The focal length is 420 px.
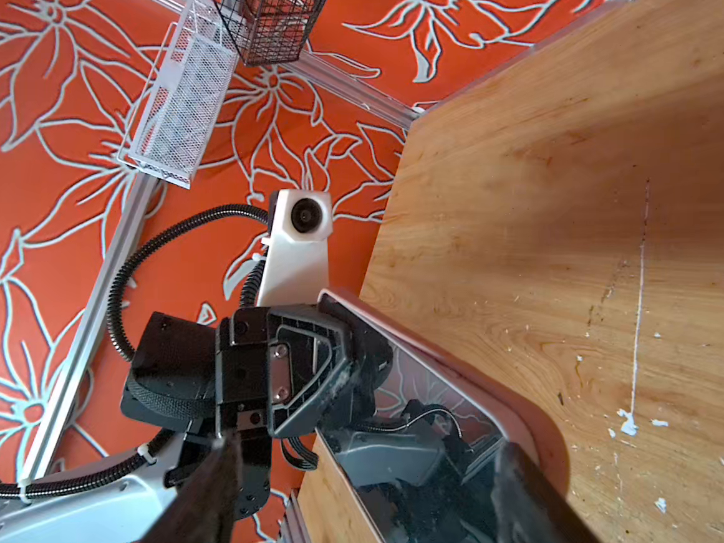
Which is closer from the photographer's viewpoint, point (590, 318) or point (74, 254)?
point (590, 318)

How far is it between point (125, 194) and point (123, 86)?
175mm

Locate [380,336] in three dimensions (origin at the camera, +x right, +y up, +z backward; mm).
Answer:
(7, -23, -168)

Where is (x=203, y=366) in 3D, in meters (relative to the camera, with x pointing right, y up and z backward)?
(-0.110, -0.060, -0.301)

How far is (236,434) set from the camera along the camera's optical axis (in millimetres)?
245

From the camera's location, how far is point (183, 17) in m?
0.581

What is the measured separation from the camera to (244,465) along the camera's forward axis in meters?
0.318

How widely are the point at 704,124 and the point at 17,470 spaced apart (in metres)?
0.966

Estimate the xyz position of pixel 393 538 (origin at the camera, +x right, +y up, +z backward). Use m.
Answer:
(0.011, -0.083, -0.149)

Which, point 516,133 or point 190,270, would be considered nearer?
point 516,133

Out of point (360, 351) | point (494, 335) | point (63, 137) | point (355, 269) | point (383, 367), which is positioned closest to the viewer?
point (383, 367)

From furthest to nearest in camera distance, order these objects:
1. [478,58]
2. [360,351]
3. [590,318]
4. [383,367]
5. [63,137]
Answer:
[63,137]
[478,58]
[590,318]
[360,351]
[383,367]

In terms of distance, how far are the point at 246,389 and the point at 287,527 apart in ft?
2.210

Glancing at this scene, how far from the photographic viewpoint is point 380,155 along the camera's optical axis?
0.870 metres

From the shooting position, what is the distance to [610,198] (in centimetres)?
35.2

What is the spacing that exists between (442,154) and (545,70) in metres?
0.214

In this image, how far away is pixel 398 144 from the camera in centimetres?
88.3

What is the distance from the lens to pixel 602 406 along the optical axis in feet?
1.029

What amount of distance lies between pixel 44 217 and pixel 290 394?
0.667 m

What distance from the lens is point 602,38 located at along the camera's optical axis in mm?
407

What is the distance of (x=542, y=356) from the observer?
1.232 feet

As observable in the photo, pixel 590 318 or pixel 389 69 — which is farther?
pixel 389 69

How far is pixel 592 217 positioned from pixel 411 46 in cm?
42.6
